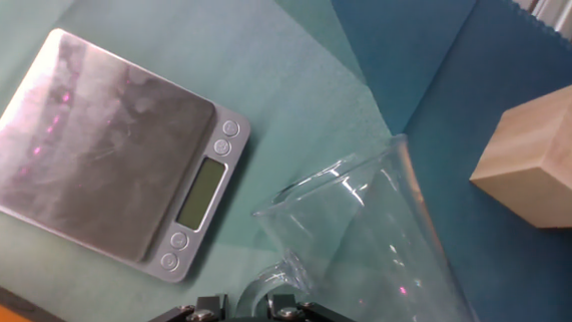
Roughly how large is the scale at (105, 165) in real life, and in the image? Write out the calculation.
Physical size ≈ 12.5 cm
Opposite edges: (6, 108), (215, 209)
Size in the image = √((215 − 6)² + (209 − 108)²) = 232 px
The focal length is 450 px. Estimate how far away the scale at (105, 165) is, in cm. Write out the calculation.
Depth = focal length × physical size ÷ size in the image = 450 × 12.5 ÷ 232 = 24.2 cm
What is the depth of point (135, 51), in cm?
27.6
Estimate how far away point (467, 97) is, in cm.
31.3
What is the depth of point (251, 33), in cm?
29.1
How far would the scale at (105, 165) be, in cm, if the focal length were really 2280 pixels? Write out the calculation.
Depth = focal length × physical size ÷ size in the image = 2280 × 12.5 ÷ 232 = 122.8 cm
